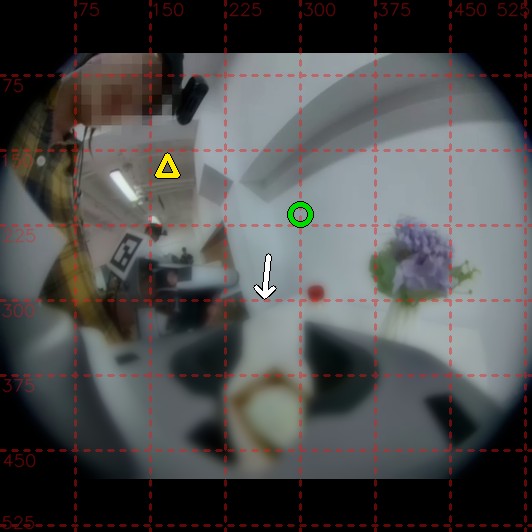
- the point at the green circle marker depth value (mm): 593
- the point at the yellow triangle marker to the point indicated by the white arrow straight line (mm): 3265
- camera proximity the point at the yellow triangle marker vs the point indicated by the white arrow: point indicated by the white arrow
